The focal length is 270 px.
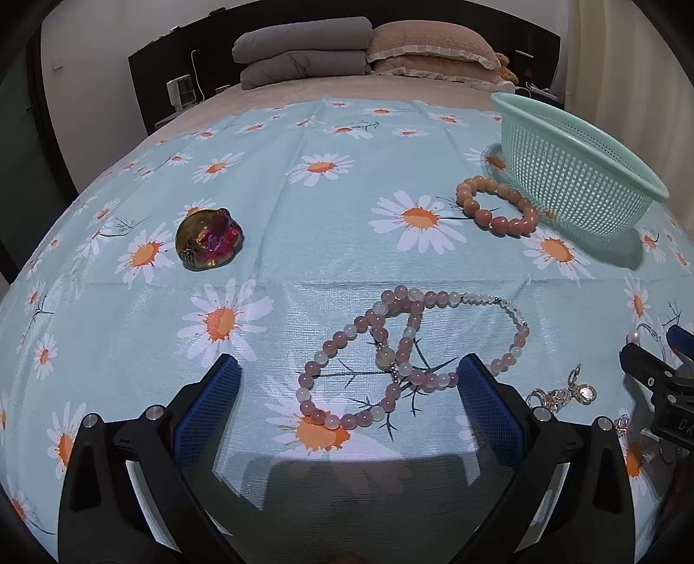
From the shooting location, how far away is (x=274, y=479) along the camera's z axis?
7.4cm

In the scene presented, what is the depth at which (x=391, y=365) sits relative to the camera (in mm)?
104

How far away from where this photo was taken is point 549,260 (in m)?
0.14

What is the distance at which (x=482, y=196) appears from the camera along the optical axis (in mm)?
186

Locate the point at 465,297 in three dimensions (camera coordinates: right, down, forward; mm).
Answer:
(59, 8, 123)

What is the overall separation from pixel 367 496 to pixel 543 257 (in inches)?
6.49

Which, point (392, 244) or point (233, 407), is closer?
point (233, 407)

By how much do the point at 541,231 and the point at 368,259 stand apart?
13.7 cm

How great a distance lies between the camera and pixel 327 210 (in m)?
0.17

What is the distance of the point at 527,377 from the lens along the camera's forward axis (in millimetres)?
93

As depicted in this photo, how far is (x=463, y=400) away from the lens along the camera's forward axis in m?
0.09

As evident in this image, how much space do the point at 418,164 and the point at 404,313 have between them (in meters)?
0.15

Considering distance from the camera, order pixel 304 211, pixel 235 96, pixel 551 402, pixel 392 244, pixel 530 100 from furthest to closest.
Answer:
pixel 235 96 → pixel 530 100 → pixel 304 211 → pixel 392 244 → pixel 551 402

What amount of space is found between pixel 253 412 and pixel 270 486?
30mm

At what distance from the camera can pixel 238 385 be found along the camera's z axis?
99mm

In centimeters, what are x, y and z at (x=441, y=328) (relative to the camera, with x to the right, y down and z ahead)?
(4.3, 2.1, 11.4)

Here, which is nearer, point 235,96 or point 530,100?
point 530,100
